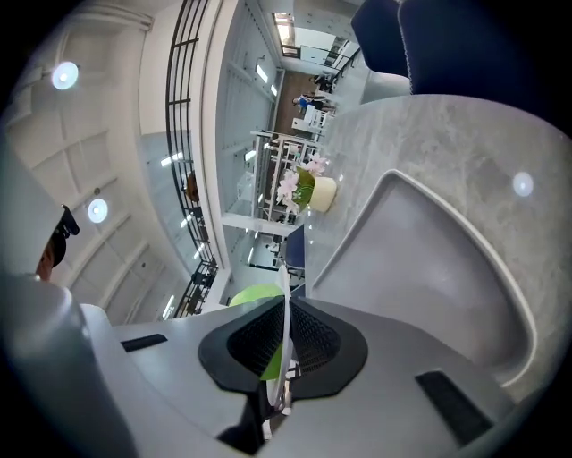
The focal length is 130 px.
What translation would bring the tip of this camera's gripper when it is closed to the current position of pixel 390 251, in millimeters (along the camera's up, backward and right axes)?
(26, -59, 153)

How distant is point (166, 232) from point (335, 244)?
19.797ft

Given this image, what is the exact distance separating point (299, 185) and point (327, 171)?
24.2cm

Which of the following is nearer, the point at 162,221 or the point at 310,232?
the point at 310,232

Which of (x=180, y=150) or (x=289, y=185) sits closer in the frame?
(x=289, y=185)

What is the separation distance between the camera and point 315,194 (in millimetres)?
459

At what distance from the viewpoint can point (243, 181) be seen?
2704 millimetres

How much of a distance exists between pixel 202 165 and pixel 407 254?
3191 mm

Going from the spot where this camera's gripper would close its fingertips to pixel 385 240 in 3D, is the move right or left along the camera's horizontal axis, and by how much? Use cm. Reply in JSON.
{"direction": "right", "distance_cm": 15.5}

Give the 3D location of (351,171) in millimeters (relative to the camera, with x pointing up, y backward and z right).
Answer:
(180, -352, 187)

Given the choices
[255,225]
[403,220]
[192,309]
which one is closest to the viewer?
[403,220]

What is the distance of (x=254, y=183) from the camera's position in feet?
8.79

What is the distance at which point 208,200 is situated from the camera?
2.91 meters

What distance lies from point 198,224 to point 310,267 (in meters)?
4.46

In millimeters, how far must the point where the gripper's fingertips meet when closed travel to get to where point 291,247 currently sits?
838

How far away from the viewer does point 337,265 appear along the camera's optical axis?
316 millimetres

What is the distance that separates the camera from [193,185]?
301.8cm

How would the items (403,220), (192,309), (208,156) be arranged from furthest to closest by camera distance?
(192,309)
(208,156)
(403,220)

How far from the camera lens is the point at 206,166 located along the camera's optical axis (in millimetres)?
2375

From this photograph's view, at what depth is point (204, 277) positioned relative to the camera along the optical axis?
4732 mm

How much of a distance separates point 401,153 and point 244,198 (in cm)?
297.1

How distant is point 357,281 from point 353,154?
355 millimetres

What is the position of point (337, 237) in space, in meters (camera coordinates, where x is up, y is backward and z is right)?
(-0.014, -0.382, 0.146)

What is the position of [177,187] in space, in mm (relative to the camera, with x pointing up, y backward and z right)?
(1198, -2867, -2901)

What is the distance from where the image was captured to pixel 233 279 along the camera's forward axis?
5.32 metres

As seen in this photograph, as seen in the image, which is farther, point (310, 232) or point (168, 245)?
point (168, 245)

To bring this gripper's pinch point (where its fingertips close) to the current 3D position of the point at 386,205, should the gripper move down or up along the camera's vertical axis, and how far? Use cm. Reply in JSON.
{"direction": "up", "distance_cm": 9.7}
